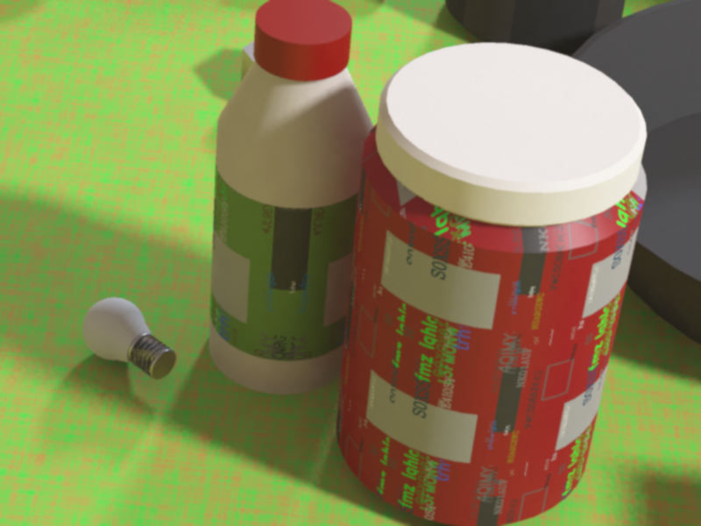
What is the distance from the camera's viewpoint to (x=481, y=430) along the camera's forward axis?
0.528 metres

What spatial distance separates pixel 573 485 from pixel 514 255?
0.111 m

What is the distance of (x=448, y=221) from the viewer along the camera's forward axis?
49.1cm

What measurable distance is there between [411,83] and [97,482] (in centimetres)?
16.4

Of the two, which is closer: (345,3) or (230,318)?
(230,318)

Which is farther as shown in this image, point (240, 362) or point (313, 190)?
point (240, 362)

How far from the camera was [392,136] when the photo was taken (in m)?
0.496

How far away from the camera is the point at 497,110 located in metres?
0.507

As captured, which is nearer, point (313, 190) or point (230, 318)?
point (313, 190)

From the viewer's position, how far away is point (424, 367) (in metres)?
0.520

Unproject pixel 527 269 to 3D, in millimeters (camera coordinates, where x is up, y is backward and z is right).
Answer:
(-2, -491, 49)

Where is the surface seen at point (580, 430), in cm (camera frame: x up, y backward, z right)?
(-5.2, -54.8, 7.1)

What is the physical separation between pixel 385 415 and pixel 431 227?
75mm

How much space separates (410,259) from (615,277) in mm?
61

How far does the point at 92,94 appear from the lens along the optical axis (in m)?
0.743

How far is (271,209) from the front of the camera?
0.557 m

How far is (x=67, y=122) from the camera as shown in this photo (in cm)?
72.5
